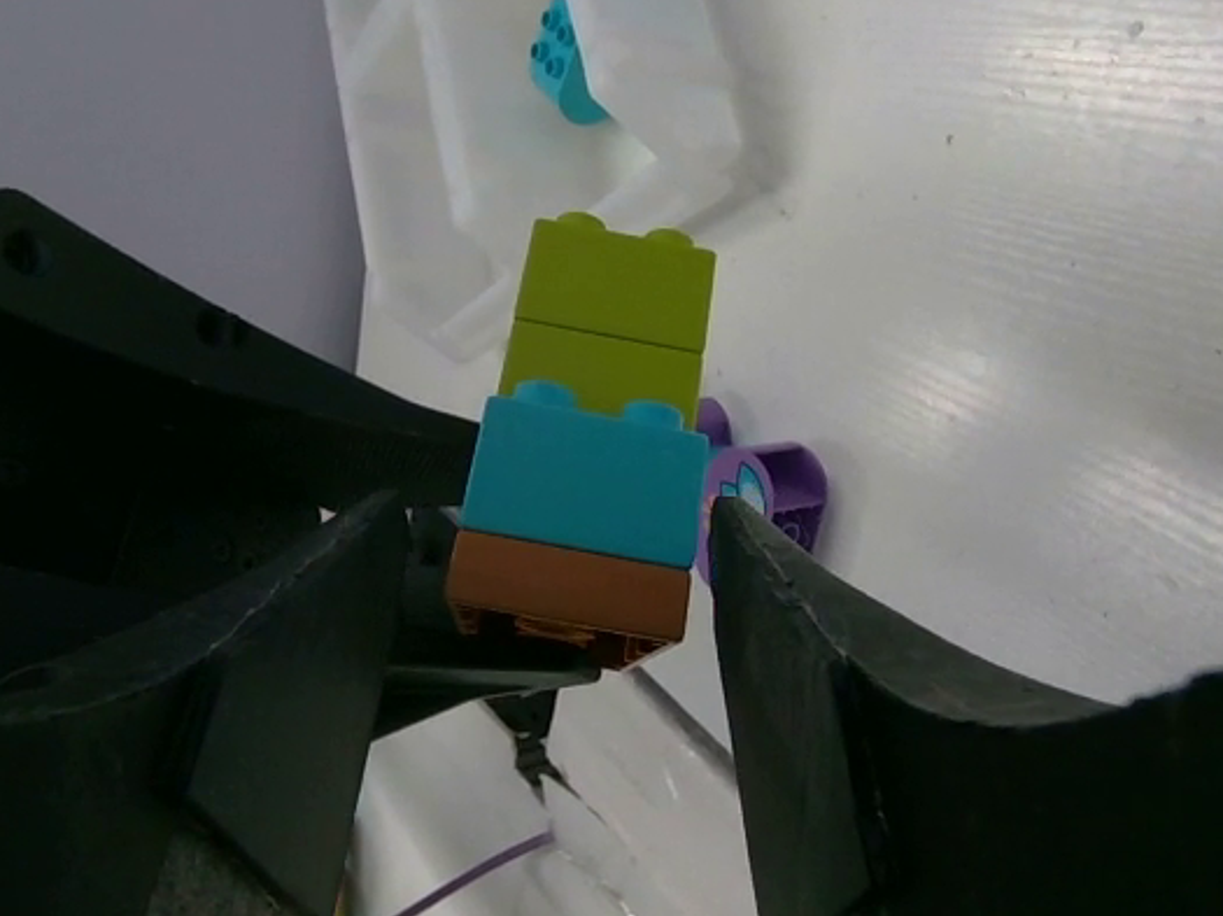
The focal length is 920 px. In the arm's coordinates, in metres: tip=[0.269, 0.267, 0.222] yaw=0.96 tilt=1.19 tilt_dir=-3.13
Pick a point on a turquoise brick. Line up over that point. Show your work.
Turquoise brick: at (564, 474)
Where the gripper would land: (1162, 452)
Gap right in the image ≈ 0.019 m (as if seen from straight overhead; perspective puts the point's pixel left of the landing spot)
Gap up in the image ≈ 0.008 m (as if seen from straight overhead; perspective puts the point's pixel below the landing spot)
Image right, in the arm's axes = (cos(yaw), sin(yaw)) = (cos(0.96), sin(0.96)) = (0.574, 0.819)
Image up, in the arm's axes = (-sin(yaw), cos(yaw)) = (-0.819, 0.574)
Move = gap right × image right + gap up × image up = 0.019 × (0.574, 0.819) + 0.008 × (-0.819, 0.574) = (0.004, 0.020) m
Target = tip + move = (0.269, 0.267) + (0.004, 0.020) = (0.273, 0.287) m
Distance to move = √(0.004² + 0.020²) = 0.02040 m
Already lined up (within 0.02 m)? 0.02040 ≥ 0.02, so no
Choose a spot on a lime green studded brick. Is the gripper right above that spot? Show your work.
Lime green studded brick: at (597, 280)
Where the gripper would land: (1162, 452)
Gap right in the image ≈ 0.002 m
Gap up in the image ≈ 0.037 m
Image right, in the arm's axes = (cos(yaw), sin(yaw)) = (cos(0.96), sin(0.96)) = (0.574, 0.819)
Image up, in the arm's axes = (-sin(yaw), cos(yaw)) = (-0.819, 0.574)
Move = gap right × image right + gap up × image up = 0.002 × (0.574, 0.819) + 0.037 × (-0.819, 0.574) = (-0.029, 0.023) m
Target = tip + move = (0.269, 0.267) + (-0.029, 0.023) = (0.240, 0.290) m
Distance to move = √((-0.029)² + 0.023²) = 0.037 m
Lined up (within 0.02 m)? 0.037 ≥ 0.02, so no
